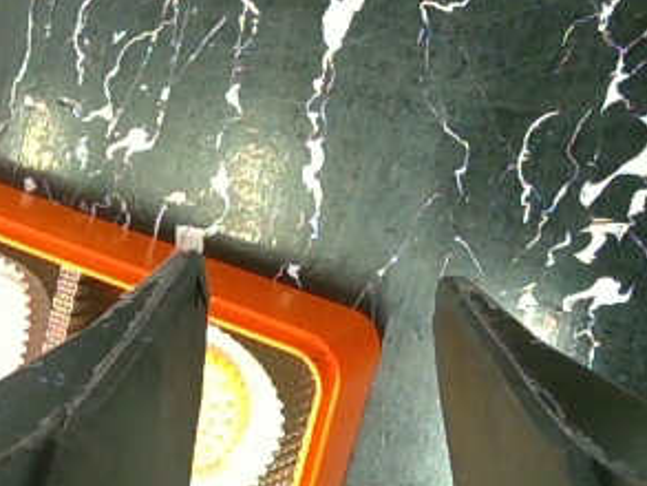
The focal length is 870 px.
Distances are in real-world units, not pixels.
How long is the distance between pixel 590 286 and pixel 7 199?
228 millimetres

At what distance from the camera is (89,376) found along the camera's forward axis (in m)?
0.096

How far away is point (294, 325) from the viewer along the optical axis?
0.937 feet

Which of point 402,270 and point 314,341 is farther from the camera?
point 402,270

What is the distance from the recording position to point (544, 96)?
29.9 cm

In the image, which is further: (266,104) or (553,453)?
(266,104)

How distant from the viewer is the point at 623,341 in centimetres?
29.8

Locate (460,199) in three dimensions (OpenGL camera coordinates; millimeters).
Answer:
(49, 16, -311)

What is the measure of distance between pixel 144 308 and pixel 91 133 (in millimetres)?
253

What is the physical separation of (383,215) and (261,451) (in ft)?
0.312

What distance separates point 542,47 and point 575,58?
0.039 ft

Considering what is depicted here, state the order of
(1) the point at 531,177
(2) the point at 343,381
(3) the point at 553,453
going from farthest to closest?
(1) the point at 531,177
(2) the point at 343,381
(3) the point at 553,453

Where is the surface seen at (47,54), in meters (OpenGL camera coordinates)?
(-0.117, 0.080, -0.361)

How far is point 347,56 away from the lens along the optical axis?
1.049ft

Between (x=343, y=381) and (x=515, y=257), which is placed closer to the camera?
(x=343, y=381)

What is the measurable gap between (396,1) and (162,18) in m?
0.097

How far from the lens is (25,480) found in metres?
0.068

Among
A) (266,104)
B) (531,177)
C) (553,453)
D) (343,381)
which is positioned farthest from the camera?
(266,104)

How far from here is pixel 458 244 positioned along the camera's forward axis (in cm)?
31.3

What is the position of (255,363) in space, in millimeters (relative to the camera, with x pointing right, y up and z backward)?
(-24, -42, -311)

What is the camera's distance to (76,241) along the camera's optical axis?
0.313 metres

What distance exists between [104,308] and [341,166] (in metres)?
0.104

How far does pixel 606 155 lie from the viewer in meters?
0.294
